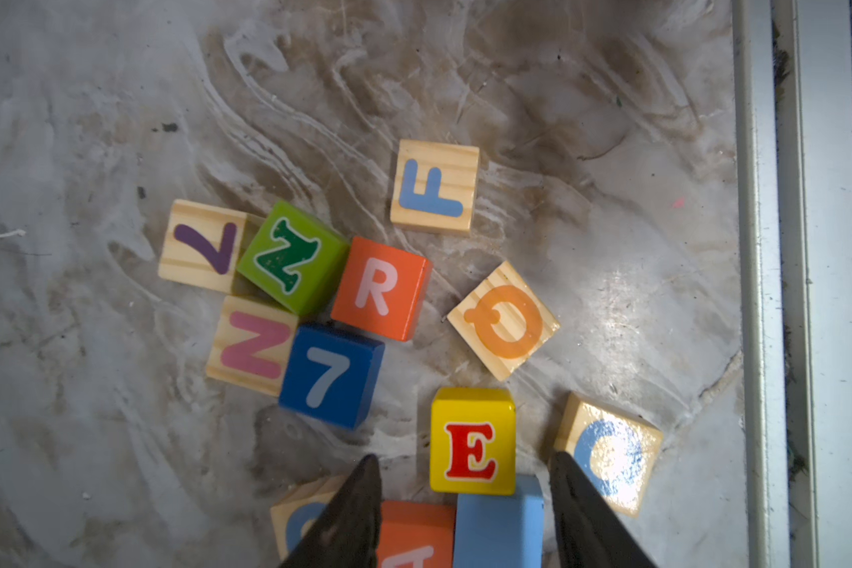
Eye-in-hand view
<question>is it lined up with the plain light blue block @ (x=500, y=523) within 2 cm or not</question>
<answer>no</answer>
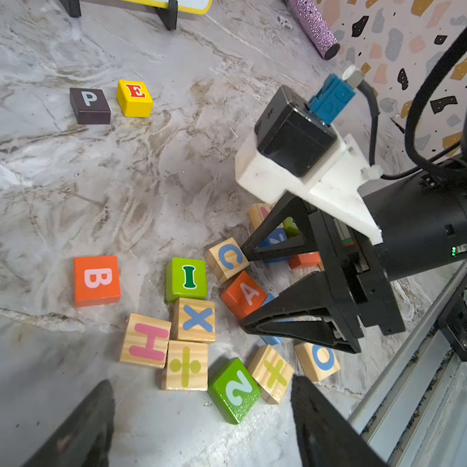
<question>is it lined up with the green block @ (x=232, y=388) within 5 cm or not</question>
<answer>no</answer>
